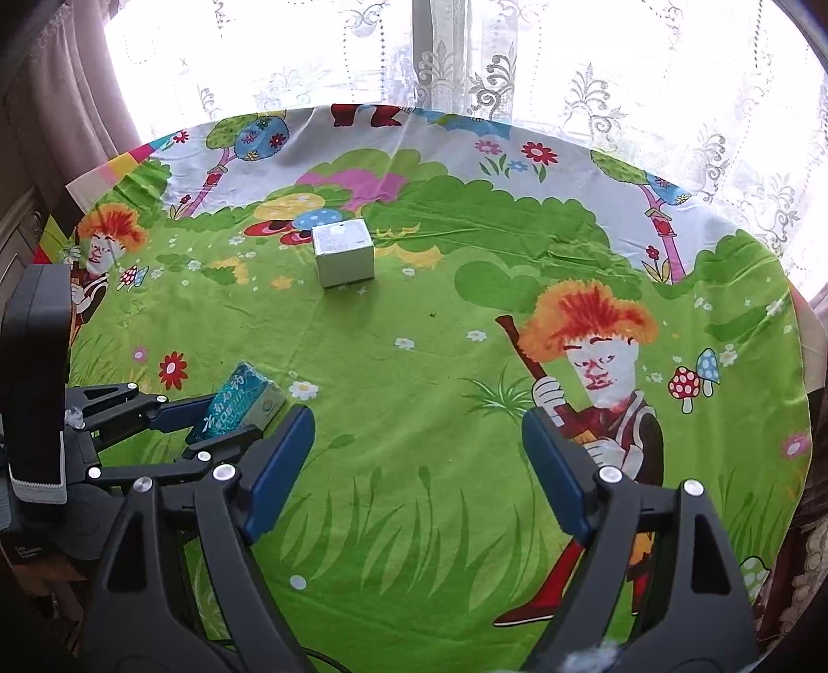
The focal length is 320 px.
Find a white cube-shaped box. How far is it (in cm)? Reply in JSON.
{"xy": [343, 246], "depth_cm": 22.9}
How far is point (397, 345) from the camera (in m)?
0.220
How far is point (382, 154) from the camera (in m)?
0.343
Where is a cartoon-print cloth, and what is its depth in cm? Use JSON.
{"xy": [544, 272], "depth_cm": 25.7}
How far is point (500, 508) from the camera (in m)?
0.155
